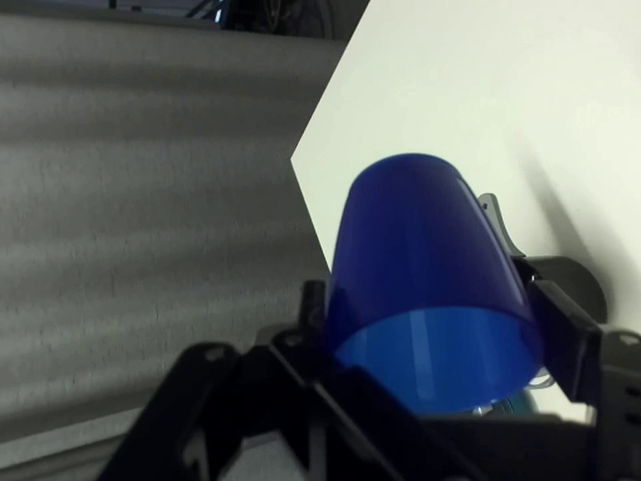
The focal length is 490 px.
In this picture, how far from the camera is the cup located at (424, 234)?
152 millimetres
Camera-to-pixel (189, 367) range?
109 millimetres
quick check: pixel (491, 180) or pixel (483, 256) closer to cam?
pixel (483, 256)
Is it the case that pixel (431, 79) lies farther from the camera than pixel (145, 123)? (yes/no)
no
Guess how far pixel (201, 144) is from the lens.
1584 millimetres
